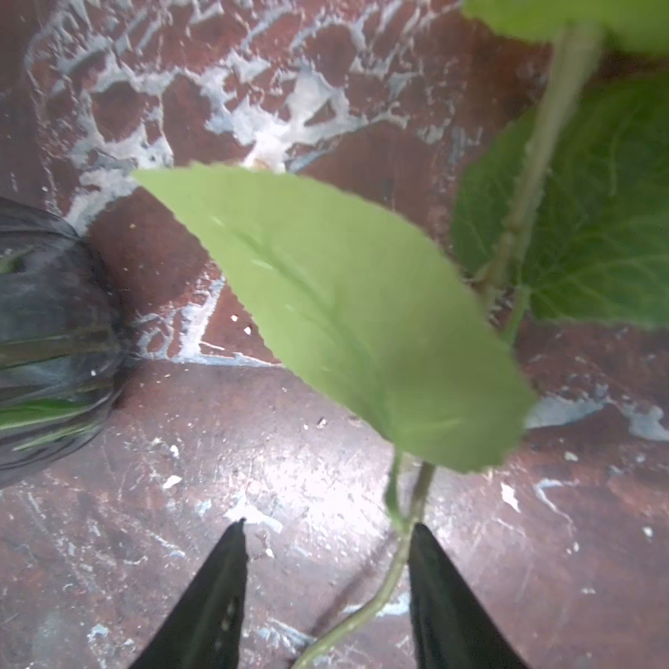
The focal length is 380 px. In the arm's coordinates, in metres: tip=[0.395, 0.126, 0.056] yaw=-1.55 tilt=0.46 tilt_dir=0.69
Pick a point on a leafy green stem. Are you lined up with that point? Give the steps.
Leafy green stem: at (425, 477)
Spot straight below the gripper: (362, 467)
Gap right in the picture ≈ 0.022 m
Gap up in the picture ≈ 0.000 m
Picture right, in the arm's axes = (cos(yaw), sin(yaw)) = (cos(-1.55), sin(-1.55)) = (0.021, -1.000)
Picture up, in the arm's axes = (-sin(yaw), cos(yaw)) = (1.000, 0.021)
Move = gap right * picture right + gap up * picture up = 0.022 * (0.021, -1.000) + 0.000 * (1.000, 0.021) = (0.000, -0.022) m
Target = tip + move = (0.395, 0.126) + (0.000, -0.022) = (0.395, 0.104) m
Length of the move = sqrt(0.000^2 + (-0.022)^2) = 0.022 m
Lined up (within 0.02 m)? 0.022 >= 0.02, so no
